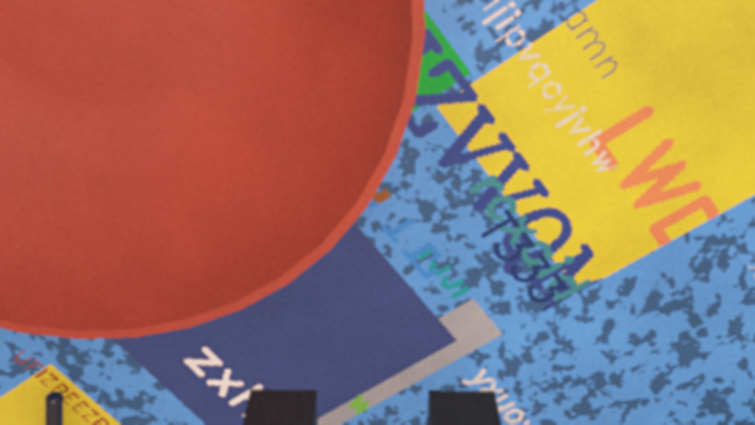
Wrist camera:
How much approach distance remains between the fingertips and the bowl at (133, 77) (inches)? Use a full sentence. Measured along the approach axis, the fingertips are short of the bowl at (133, 77) by 5.1 inches.
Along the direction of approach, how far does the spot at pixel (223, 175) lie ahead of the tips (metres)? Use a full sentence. For the fingertips to be even with the spot at pixel (223, 175), the arm must advance 0.119 metres.
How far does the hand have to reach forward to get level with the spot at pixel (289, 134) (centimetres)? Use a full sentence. Ignoring sideways offset, the spot at pixel (289, 134) is ahead of the fingertips along the tool axis by 11.5 centimetres.
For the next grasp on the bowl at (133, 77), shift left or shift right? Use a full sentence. Relative to the gripper, the bowl at (133, 77) is on the left.
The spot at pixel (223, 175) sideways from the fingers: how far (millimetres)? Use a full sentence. To be in line with the spot at pixel (223, 175), the fingertips should slide 47 millimetres left.
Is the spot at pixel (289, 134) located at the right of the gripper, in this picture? Nope.
